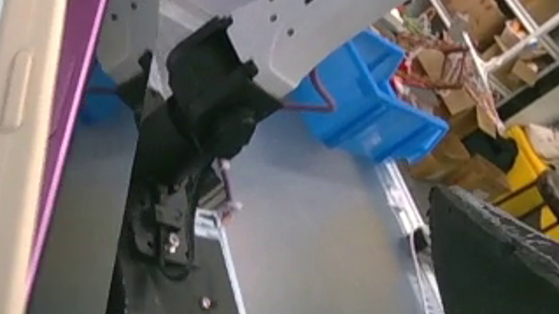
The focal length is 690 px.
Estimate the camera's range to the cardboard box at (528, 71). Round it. Approx. 423 cm.
